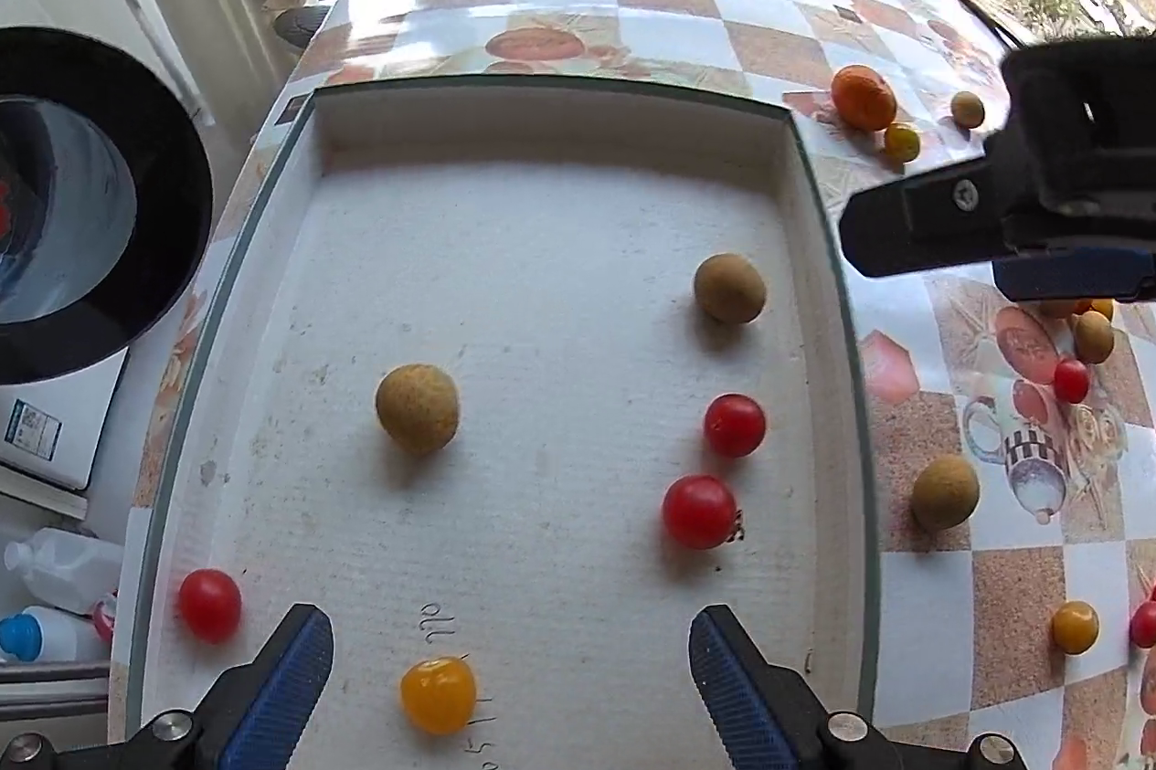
[request] Relative position in the image: is the white tray seen at (516,235) right or left of the red tomato seen at (699,507)?
A. right B. left
[reply] B.
[request] In the wrist camera image, does the red tomato seen at (699,507) need to be moved right or left to be at the tan round fruit seen at (415,395)?
A. left B. right
[reply] A.
[request] I need to know whether the tan round fruit seen at (415,395) is narrow enough for fingers that open to 1 centimetre. Is it?
A. Yes B. No
[reply] B.
[request] Which way in the image, up or down, should the robot move the tan round fruit seen at (415,395) to put it at the white tray seen at (516,235)?
A. down B. up
[reply] B.
